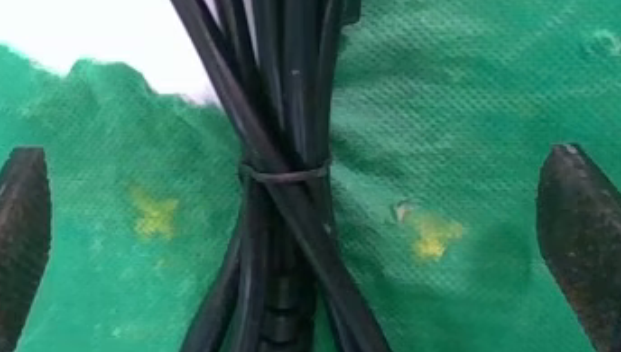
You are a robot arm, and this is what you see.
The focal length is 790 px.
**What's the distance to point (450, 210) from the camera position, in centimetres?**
about 18.5 cm

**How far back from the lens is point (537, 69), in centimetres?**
about 17.4 cm

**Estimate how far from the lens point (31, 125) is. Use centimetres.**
about 19.5 cm

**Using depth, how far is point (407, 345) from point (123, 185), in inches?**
about 3.2 in

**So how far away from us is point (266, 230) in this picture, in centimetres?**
about 16.2 cm

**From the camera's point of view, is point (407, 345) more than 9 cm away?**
yes

